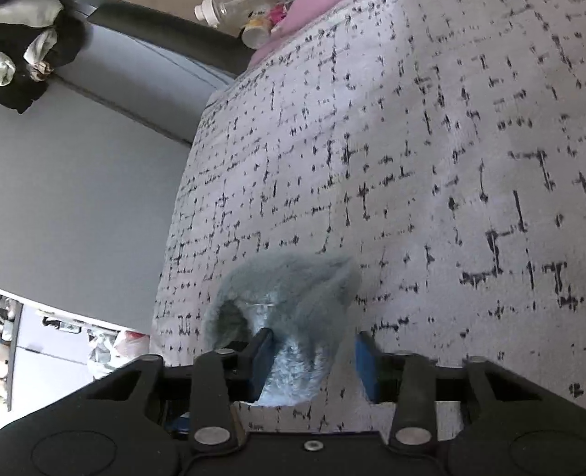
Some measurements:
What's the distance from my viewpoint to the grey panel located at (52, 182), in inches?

The depth is 44.5in.

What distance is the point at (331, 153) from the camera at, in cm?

Estimated at 30.2cm.

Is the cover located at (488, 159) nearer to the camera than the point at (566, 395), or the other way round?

I'd say the point at (566, 395).

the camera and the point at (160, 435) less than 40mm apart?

Nope.

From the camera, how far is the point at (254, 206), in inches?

14.8in, roughly.

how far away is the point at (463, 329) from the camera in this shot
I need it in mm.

160mm or so.

